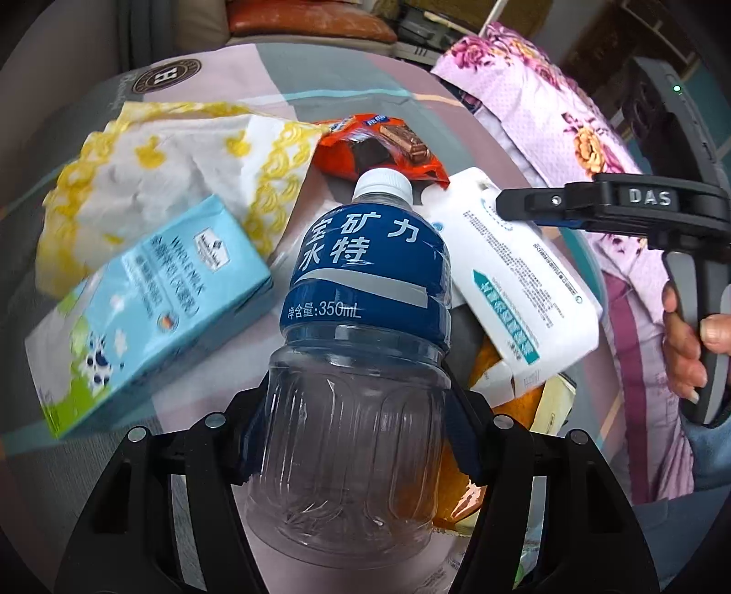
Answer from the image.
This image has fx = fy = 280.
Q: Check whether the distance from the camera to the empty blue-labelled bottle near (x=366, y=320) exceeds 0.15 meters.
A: no
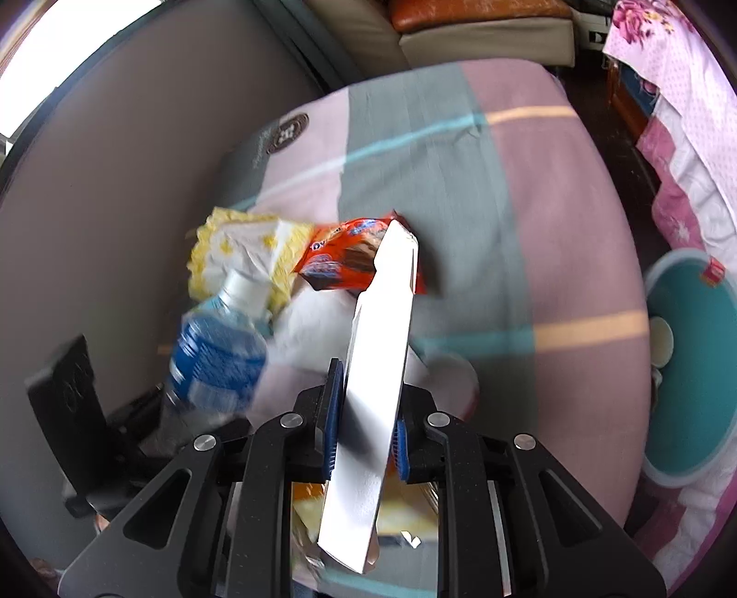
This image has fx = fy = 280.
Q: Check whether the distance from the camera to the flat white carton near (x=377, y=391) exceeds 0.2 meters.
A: no
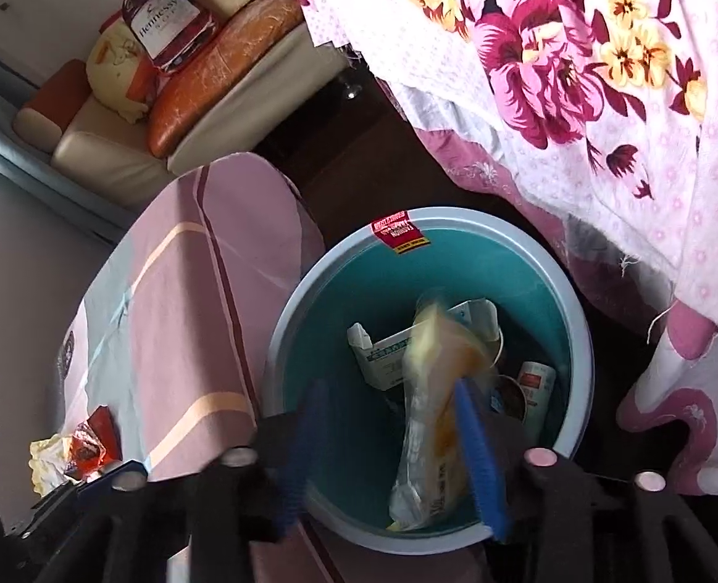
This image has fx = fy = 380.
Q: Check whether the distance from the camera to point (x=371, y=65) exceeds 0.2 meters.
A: yes
